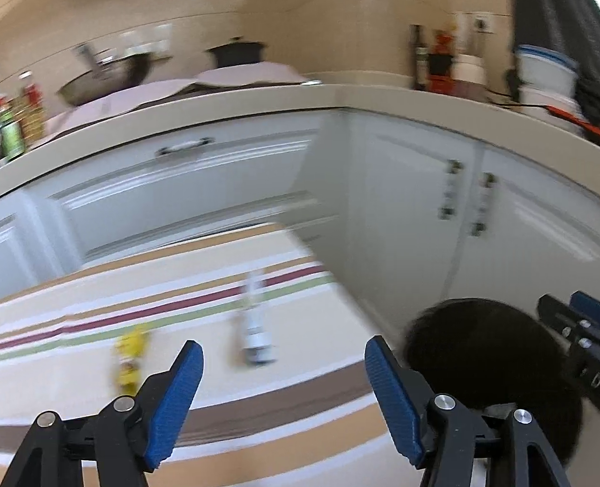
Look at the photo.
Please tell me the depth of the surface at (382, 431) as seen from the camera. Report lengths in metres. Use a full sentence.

The distance between the lens and the surface at (382, 431) is 0.153 metres.

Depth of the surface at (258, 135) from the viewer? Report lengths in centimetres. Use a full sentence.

The camera is separated from the surface at (258, 135) by 65.1 centimetres.

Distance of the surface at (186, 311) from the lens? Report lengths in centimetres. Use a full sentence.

The surface at (186, 311) sits 25.8 centimetres from the camera.

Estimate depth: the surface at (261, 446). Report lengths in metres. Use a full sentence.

Along the camera's viewing axis, the surface at (261, 446) is 0.148 metres out.

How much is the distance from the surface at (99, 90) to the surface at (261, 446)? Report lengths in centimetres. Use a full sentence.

The surface at (261, 446) lies at a distance from the surface at (99, 90) of about 85.3 centimetres.

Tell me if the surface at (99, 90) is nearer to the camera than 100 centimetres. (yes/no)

Yes

